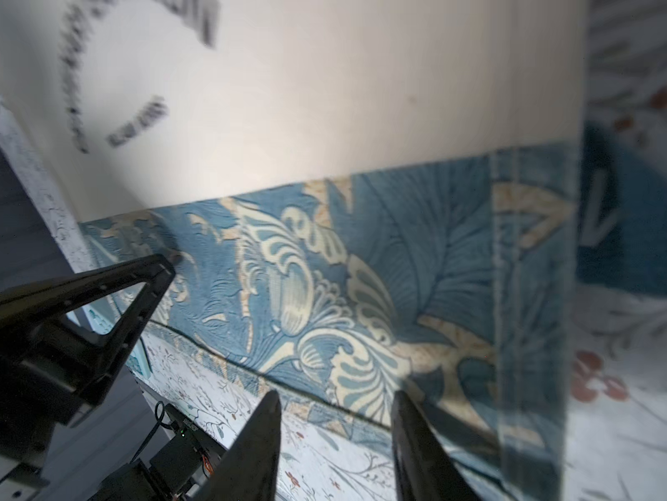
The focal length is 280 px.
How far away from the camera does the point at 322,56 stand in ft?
0.206

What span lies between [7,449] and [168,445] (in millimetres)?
417

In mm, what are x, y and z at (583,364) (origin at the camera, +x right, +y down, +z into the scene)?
(75, 32, 83)

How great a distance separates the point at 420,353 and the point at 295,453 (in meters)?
0.207

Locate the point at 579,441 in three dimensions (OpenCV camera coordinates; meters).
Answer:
(0.083, 0.060, 0.094)

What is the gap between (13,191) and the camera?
51.5cm

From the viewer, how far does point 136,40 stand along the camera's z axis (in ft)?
0.303

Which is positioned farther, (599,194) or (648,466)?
(648,466)

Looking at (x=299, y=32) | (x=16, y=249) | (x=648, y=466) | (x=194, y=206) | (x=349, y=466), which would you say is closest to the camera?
(x=299, y=32)

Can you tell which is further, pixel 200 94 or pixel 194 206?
pixel 194 206

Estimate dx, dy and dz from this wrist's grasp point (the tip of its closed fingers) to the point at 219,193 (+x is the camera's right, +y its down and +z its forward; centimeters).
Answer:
(-4.6, -7.0, 1.3)

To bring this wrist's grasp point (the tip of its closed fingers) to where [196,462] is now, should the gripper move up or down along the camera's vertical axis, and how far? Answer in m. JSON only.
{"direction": "down", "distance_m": 0.262}

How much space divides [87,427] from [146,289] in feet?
2.345

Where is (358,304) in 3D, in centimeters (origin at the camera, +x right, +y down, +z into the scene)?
(1.0, 1.9, 10.9)

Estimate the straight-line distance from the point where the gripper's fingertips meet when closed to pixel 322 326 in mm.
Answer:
34

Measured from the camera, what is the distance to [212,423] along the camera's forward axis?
0.393 metres

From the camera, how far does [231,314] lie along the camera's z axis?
162 mm

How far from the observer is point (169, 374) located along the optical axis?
1.398 ft

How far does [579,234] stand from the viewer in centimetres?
7.0

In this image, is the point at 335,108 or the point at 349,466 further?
the point at 349,466

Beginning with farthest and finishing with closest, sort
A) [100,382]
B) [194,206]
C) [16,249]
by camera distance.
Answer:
1. [16,249]
2. [100,382]
3. [194,206]

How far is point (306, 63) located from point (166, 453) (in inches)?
22.27

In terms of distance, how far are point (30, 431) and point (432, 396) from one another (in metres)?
0.181

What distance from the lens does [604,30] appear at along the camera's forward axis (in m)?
0.053

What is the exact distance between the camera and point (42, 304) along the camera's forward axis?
13.5cm

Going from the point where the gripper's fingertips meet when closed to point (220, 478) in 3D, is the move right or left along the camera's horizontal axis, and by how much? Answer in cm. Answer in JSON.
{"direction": "left", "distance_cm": 2.5}

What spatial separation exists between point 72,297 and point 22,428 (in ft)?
0.182
